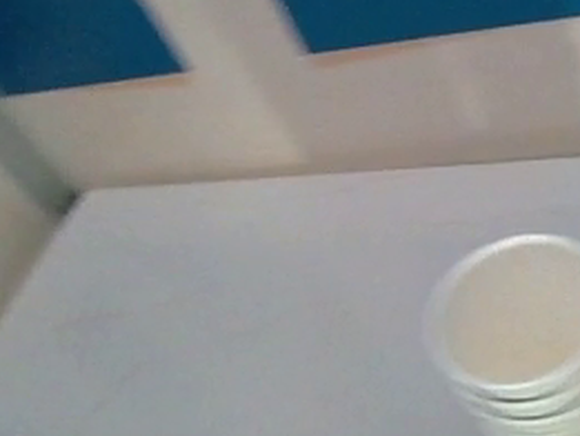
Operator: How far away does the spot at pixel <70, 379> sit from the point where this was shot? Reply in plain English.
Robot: The spot at pixel <70, 379> sits 81.6 cm from the camera.
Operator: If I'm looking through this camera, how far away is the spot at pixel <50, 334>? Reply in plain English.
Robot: Along the camera's viewing axis, the spot at pixel <50, 334> is 87.3 cm out.
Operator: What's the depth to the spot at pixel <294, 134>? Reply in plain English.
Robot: The spot at pixel <294, 134> appears at a camera distance of 85.0 cm.
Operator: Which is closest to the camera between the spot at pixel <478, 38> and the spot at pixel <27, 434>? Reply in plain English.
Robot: For the spot at pixel <478, 38> versus the spot at pixel <27, 434>, closer to the camera is the spot at pixel <478, 38>.
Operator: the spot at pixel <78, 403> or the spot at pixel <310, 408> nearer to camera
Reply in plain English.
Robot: In this photo, of the spot at pixel <78, 403> and the spot at pixel <310, 408>, the one closer to the camera is the spot at pixel <310, 408>.
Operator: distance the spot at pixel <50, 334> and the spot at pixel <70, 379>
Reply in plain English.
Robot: Between the spot at pixel <50, 334> and the spot at pixel <70, 379>, the distance is 7.3 cm.
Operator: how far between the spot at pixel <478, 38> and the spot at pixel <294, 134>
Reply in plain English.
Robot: The distance of the spot at pixel <478, 38> from the spot at pixel <294, 134> is about 22.9 cm.
